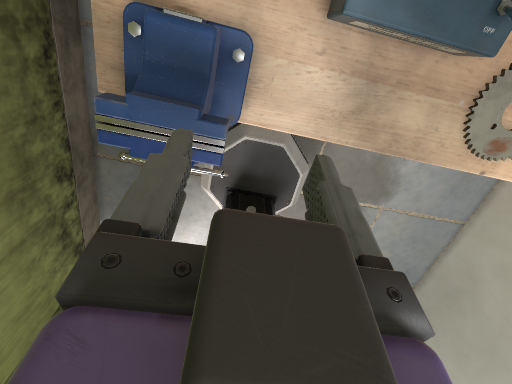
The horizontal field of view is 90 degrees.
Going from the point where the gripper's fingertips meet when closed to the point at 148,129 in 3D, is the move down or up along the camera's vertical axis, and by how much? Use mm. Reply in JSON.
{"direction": "up", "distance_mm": 51}

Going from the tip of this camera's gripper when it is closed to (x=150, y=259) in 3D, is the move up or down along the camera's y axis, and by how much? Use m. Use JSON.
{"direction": "down", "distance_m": 0.036}

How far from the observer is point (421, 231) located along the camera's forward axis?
5.513 feet

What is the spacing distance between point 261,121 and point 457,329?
1.977 m

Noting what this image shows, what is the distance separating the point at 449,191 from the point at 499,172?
1.281m

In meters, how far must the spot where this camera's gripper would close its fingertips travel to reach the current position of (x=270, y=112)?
0.267

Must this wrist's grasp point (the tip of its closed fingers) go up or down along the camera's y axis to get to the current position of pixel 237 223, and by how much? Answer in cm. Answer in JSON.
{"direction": "down", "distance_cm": 2.5}

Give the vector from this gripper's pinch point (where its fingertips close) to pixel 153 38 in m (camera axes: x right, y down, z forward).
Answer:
(-0.112, -0.153, 0.127)

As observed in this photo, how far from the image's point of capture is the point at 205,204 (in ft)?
5.017

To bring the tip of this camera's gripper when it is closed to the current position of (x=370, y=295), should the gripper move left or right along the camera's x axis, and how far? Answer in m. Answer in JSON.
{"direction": "right", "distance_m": 0.035}

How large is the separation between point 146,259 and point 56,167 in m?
1.305

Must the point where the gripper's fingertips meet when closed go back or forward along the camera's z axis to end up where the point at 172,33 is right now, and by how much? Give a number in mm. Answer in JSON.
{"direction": "forward", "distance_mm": 126}

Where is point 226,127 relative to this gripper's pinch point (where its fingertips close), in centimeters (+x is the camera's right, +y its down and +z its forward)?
(-3.1, -5.4, 12.8)

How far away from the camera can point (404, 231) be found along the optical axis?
167.6 centimetres

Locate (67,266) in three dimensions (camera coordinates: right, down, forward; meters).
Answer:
(-0.965, 0.381, 1.301)

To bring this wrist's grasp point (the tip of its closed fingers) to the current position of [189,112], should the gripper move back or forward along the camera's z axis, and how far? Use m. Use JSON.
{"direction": "forward", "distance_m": 0.118}

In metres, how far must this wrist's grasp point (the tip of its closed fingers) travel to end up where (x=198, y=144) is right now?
0.155

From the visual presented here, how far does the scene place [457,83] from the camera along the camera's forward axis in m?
0.386

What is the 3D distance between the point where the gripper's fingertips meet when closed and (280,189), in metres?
1.050

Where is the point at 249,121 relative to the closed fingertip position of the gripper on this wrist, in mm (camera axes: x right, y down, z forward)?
(-8, -94, 249)
